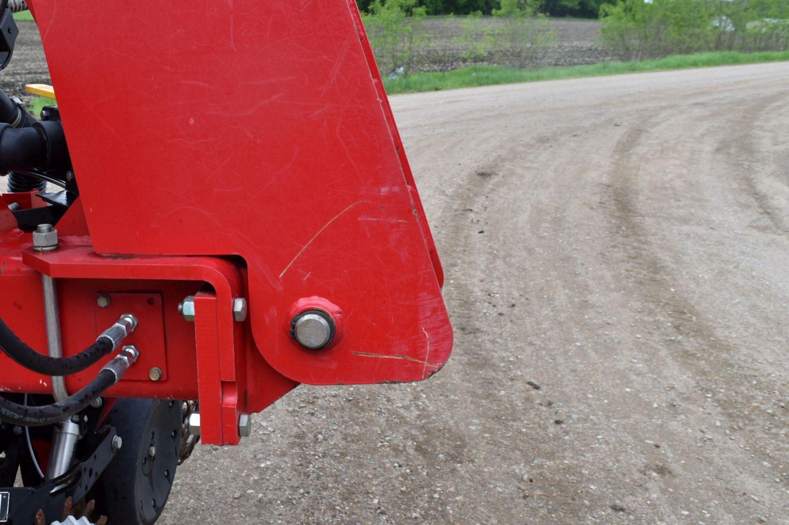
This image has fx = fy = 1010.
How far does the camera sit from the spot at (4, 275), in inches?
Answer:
51.0 inches
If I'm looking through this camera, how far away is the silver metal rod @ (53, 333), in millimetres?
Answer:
1299 millimetres
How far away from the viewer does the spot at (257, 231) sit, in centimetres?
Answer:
124.9 centimetres
